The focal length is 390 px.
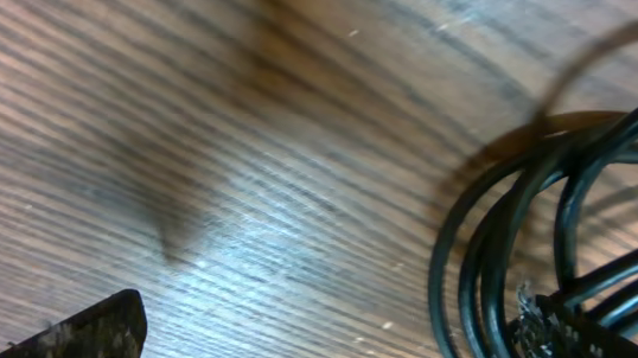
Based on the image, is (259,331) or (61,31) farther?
(259,331)

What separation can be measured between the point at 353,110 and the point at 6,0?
7.7cm

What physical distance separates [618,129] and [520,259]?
1.70 inches

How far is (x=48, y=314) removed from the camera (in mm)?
118

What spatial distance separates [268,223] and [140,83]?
1.80 inches

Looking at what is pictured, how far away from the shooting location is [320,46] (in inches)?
3.35

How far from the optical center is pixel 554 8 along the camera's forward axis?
81mm

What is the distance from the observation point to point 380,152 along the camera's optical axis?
9.6 centimetres

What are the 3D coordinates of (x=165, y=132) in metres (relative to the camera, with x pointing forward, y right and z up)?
(0.094, -0.037, 0.011)

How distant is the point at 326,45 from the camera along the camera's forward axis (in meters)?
0.085

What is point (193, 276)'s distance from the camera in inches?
4.41

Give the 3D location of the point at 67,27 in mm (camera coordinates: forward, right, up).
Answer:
(84, -54, 33)

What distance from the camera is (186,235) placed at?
0.106 m

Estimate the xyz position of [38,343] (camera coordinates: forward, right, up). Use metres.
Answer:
(0.068, -0.048, -0.028)

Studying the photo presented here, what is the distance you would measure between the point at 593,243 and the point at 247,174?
99 mm

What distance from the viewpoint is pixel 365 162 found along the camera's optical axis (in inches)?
3.81

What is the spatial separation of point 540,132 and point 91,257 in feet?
0.406

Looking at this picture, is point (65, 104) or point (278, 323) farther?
point (278, 323)

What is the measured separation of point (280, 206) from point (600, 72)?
3.32 inches

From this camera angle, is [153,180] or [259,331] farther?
[259,331]

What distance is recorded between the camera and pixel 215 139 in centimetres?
9.5
